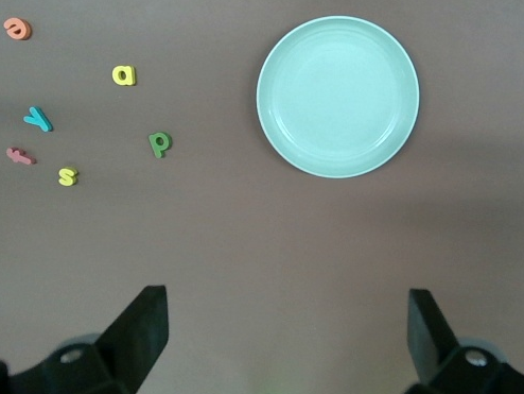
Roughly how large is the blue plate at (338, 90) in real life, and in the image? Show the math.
Real size: about 20.0 cm
Edge pixels: (337, 16), (337, 177)
Apparent size = 177 - 16 = 161 px
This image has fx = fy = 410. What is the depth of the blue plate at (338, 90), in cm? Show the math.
Depth = focal length * real size / apparent size = 410 * 20.0 / 161 = 50.9 cm
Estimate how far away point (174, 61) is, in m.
0.518
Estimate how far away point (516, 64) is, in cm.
51.5
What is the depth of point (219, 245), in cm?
58.3
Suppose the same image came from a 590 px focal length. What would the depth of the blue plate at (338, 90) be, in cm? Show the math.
Depth = focal length * real size / apparent size = 590 * 20.0 / 161 = 73.3 cm
